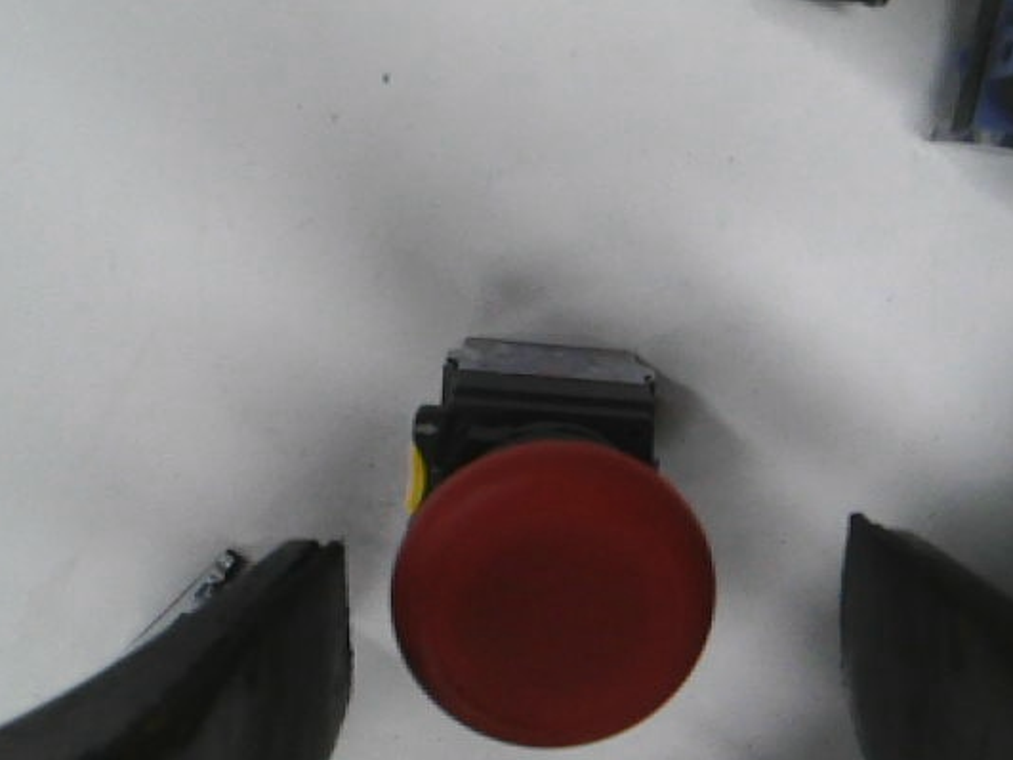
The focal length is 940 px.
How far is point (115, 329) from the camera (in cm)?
17.2
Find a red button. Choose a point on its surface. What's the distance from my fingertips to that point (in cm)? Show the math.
Where the fingertips would meet: at (591, 653), depth ≈ 11.6 cm
Red button: at (552, 596), depth ≈ 10.8 cm
Ahead = object depth - fingertip depth = 10.8 - 11.6 = -0.8 cm
Right of the fingertips ≈ -0.4 cm
Down from the fingertips ≈ -0.9 cm
Distance = sqrt(ahead^2 + right^2 + down^2) = sqrt((-0.8)^2 + (-0.4)^2 + (-0.9)^2) = 1.3 cm
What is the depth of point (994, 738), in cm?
8.4
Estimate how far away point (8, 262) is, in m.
0.17
